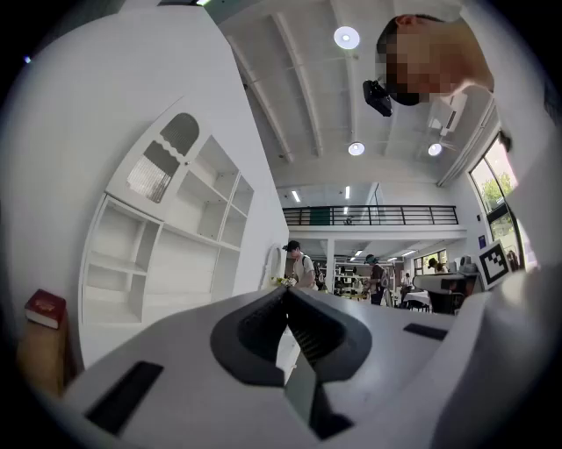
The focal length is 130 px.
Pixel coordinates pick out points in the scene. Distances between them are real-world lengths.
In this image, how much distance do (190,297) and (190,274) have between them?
0.180 meters

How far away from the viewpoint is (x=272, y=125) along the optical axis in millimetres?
4254

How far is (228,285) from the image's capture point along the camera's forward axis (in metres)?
1.015

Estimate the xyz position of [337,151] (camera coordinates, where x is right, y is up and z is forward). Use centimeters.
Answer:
(236.5, 313.2, 502.4)

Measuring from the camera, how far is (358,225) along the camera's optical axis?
4.065 m

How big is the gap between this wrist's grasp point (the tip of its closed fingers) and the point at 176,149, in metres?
0.791

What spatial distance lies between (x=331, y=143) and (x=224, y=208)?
219.58 inches

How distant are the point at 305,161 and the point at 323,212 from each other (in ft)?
8.514

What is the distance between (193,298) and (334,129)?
600.4cm

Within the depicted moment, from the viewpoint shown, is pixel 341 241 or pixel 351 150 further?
pixel 341 241

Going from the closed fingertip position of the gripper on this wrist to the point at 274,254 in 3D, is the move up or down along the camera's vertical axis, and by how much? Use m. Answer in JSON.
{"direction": "down", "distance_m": 0.478}

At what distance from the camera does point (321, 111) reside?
3716 mm

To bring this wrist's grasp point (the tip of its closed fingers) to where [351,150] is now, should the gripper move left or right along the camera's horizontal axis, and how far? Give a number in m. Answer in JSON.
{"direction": "right", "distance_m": 2.154}

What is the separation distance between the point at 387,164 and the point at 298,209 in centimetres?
425.6

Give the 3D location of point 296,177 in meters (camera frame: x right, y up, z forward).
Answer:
(0.605, 2.030, 5.567)

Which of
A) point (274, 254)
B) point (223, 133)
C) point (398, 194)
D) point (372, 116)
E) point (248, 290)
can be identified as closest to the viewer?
point (223, 133)

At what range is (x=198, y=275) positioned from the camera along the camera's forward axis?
94.1 cm

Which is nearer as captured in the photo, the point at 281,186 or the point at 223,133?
the point at 223,133

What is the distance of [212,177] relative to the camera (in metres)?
1.043

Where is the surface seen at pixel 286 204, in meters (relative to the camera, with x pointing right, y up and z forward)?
(0.242, 1.107, 7.523)

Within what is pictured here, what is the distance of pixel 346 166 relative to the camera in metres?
4.946

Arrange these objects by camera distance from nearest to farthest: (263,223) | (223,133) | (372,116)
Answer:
(223,133) → (263,223) → (372,116)

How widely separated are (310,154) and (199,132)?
5715 millimetres

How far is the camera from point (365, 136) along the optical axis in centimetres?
401.5

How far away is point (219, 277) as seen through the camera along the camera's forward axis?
1.061 m

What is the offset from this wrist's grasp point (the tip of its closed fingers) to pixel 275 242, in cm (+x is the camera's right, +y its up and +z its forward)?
(-13.7, -28.0, 223.9)

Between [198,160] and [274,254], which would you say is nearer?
[198,160]
